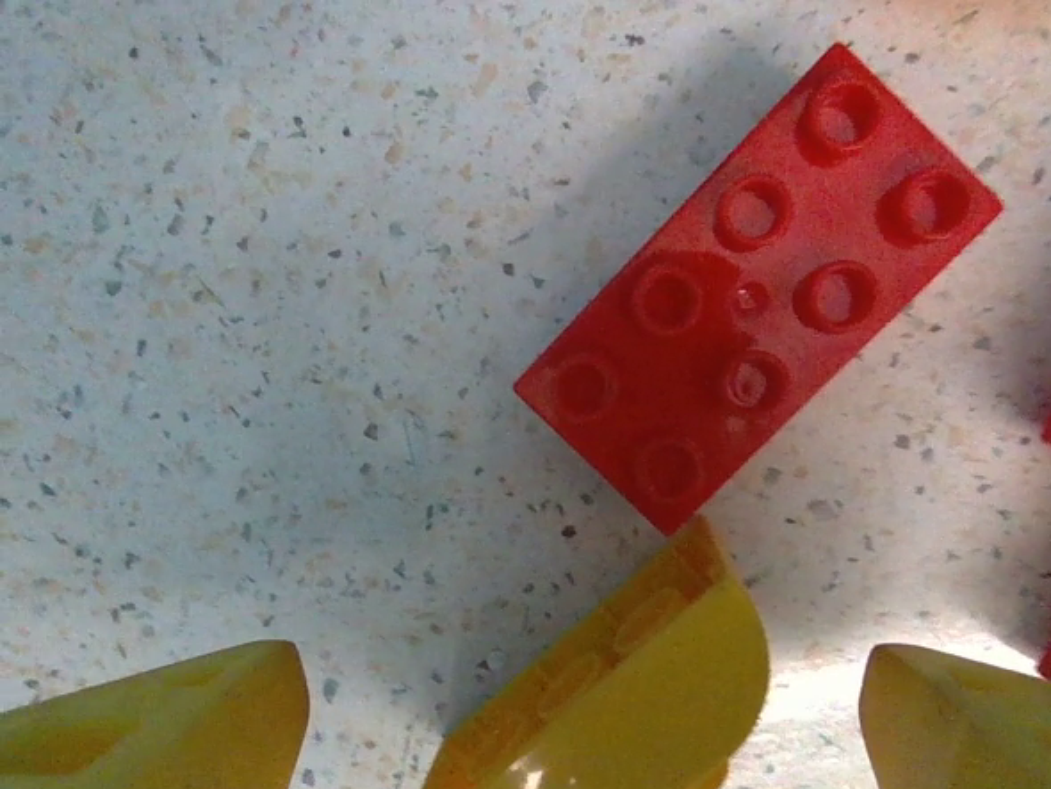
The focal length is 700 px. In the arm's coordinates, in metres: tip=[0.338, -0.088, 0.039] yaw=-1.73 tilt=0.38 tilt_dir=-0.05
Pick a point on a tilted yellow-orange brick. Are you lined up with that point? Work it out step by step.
Tilted yellow-orange brick: at (606, 713)
Going straight down, the gripper lands at: (579, 681)
Gap right in the image ≈ 0.004 m
Gap up in the image ≈ -0.002 m
Image right, in the arm's axes = (cos(yaw), sin(yaw)) = (cos(-1.73), sin(-1.73)) = (-0.159, -0.987)
Image up, in the arm's axes = (-sin(yaw), cos(yaw)) = (0.987, -0.159)
Move = gap right · image right + gap up · image up = 0.004 · (-0.159, -0.987) + (-0.002) · (0.987, -0.159) = (-0.003, -0.004) m
Target = tip + move = (0.338, -0.088) + (-0.003, -0.004) = (0.335, -0.092) m
Length of the move = √((-0.003)² + (-0.004)²) = 0.005 m
Lined up (within 0.02 m)? 0.005 < 0.02, so yes
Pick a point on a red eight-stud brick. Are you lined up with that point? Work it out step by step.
Red eight-stud brick: at (757, 366)
Going straight down, the gripper lands at: (579, 681)
Gap right in the image ≈ 0.025 m
Gap up in the image ≈ 0.042 m
Image right, in the arm's axes = (cos(yaw), sin(yaw)) = (cos(-1.73), sin(-1.73)) = (-0.159, -0.987)
Image up, in the arm's axes = (-sin(yaw), cos(yaw)) = (0.987, -0.159)
Move = gap right · image right + gap up · image up = 0.025 · (-0.159, -0.987) + 0.042 · (0.987, -0.159) = (0.037, -0.031) m
Target = tip + move = (0.338, -0.088) + (0.037, -0.031) = (0.375, -0.119) m
Length of the move = √(0.037² + (-0.031)²) = 0.048 m
Lined up (within 0.02 m)? 0.048 ≥ 0.02, so no
